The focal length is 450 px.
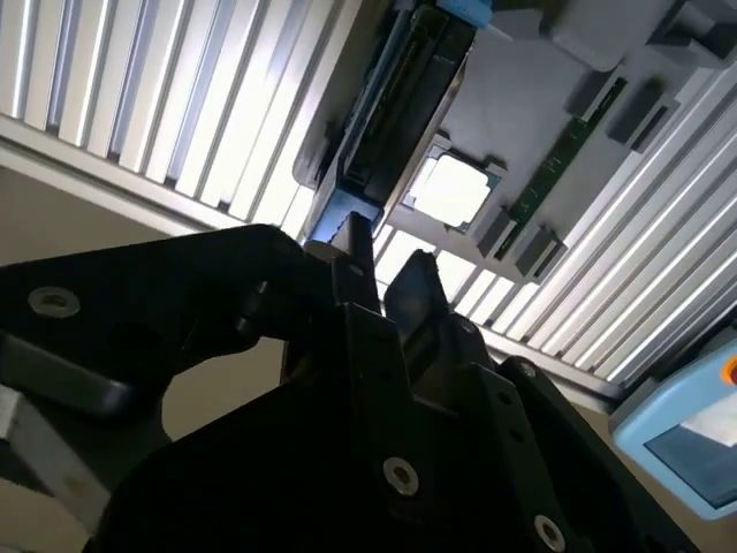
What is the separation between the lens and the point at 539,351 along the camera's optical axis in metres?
0.414

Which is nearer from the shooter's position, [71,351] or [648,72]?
[71,351]

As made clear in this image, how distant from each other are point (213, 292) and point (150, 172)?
27.7 cm

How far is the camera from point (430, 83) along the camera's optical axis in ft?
0.503

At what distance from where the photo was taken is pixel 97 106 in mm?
299

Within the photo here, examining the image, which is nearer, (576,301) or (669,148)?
(669,148)

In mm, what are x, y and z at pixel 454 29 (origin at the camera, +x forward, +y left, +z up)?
(145, -27, 81)

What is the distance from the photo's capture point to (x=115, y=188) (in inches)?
13.11

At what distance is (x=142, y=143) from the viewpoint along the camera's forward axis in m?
0.311

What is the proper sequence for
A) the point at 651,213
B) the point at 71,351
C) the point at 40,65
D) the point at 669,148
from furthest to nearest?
the point at 651,213, the point at 669,148, the point at 40,65, the point at 71,351

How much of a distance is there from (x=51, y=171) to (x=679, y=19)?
0.416 m

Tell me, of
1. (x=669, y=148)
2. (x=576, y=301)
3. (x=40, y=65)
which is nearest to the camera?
(x=40, y=65)

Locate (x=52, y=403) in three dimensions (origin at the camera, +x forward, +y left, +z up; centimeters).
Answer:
(6.1, 4.3, -1.7)

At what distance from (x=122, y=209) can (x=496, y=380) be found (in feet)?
1.074

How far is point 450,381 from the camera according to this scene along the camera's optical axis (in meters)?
0.099

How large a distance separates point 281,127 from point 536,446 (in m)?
0.279

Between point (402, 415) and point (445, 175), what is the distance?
255 mm

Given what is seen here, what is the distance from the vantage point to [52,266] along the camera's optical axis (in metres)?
0.071

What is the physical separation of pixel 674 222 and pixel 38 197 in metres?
0.481

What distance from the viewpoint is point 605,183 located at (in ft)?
1.074

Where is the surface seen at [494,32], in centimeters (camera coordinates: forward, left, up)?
(27.6, -7.7, 15.2)

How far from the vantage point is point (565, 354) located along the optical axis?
0.415 meters
